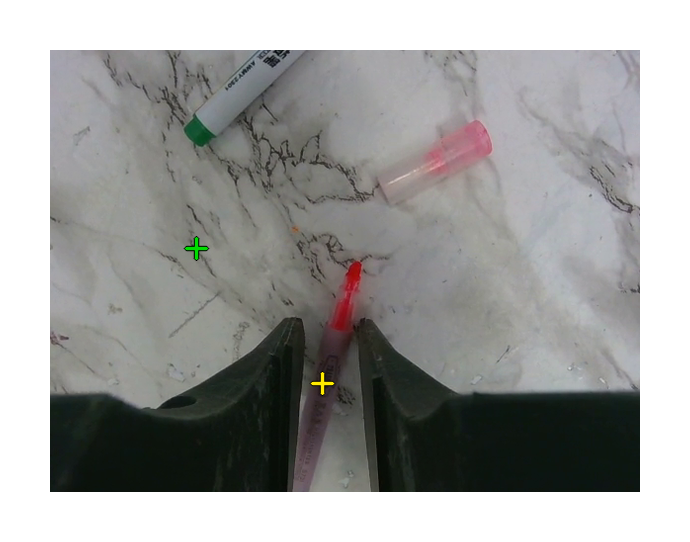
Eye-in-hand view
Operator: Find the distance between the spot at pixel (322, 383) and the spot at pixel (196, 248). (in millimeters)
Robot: Around 73 mm
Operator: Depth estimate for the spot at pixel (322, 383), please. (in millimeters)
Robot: Around 151 mm
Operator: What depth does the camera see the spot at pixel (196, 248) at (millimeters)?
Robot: Around 155 mm
